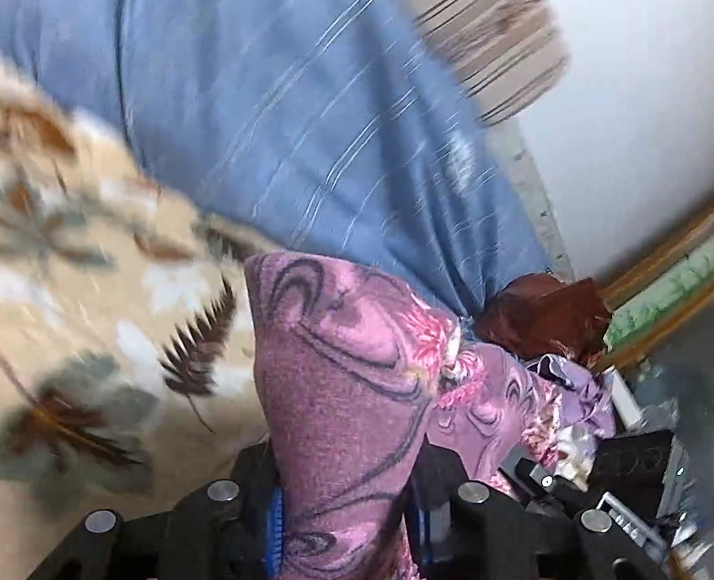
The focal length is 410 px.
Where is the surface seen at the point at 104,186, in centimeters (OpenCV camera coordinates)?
(-27.6, -11.7, 38.3)

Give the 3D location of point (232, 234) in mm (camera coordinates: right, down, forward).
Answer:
(-169, -77, 539)

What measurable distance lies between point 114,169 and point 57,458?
32.5 centimetres

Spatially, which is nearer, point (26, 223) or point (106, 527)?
point (106, 527)

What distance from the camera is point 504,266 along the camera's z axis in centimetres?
91.3

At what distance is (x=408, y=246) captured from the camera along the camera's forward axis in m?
0.747

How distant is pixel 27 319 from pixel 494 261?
852mm

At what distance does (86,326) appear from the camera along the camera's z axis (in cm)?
29.3

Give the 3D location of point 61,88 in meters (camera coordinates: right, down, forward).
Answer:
(-0.346, -0.243, 0.351)

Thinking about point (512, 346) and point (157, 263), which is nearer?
point (157, 263)

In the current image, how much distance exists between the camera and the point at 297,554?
81mm

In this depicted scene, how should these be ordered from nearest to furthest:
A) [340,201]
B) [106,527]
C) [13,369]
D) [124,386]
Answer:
[106,527] < [13,369] < [124,386] < [340,201]

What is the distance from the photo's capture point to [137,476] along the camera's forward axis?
0.876 ft

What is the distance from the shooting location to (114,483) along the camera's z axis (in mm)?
246

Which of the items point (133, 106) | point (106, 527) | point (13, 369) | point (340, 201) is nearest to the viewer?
point (106, 527)

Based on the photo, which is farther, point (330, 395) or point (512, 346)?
point (512, 346)

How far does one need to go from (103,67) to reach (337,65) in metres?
0.314

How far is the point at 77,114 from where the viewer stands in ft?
1.224

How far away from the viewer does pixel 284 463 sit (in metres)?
0.089

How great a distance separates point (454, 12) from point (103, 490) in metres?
0.811

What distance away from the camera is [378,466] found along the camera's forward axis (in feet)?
0.285

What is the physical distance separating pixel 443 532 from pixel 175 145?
1.696 feet

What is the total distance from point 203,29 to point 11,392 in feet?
1.458
